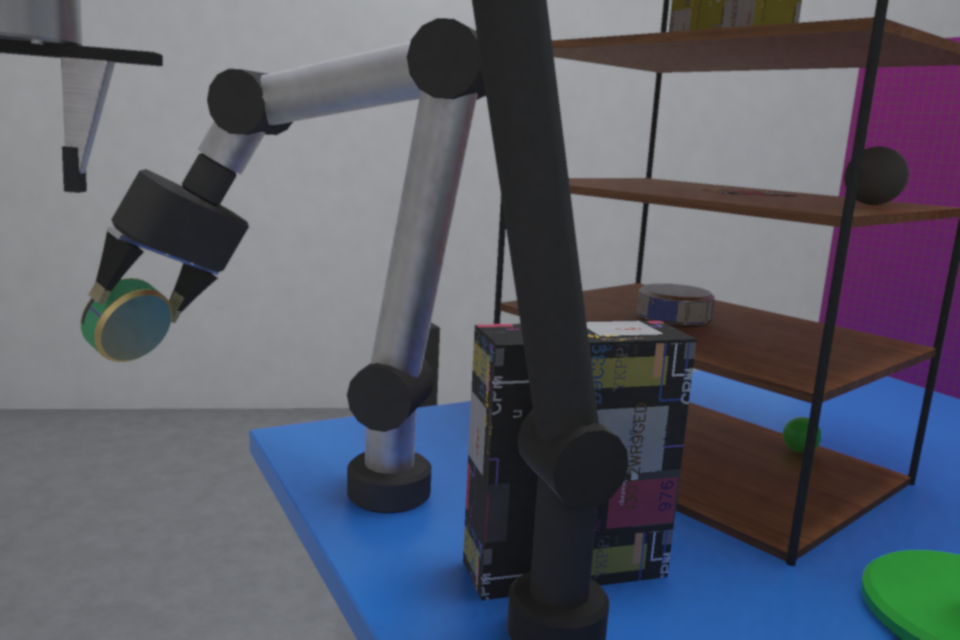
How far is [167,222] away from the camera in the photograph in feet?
2.445

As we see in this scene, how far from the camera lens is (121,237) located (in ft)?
2.408

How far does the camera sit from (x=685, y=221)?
3603 millimetres

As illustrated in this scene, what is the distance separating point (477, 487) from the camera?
61.0cm

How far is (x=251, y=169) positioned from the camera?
10.716 ft

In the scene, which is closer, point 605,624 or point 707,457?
point 605,624

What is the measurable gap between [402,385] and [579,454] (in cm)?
24.4

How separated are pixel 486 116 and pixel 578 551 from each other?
301.1cm

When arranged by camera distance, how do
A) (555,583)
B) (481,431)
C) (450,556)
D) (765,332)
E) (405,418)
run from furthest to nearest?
(765,332)
(405,418)
(450,556)
(481,431)
(555,583)

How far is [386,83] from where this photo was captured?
67.5 centimetres

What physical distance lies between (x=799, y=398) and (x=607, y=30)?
3005mm

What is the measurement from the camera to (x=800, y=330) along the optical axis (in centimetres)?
87.2

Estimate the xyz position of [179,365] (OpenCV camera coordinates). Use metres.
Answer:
(-1.337, 0.203, 3.423)

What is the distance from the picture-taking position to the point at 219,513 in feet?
8.422

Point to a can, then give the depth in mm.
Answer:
[127, 321], 778 mm

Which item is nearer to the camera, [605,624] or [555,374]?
[555,374]

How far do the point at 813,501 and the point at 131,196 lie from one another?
29.26 inches

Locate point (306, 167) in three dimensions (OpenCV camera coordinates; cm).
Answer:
(-74.4, -65.4, 329.7)
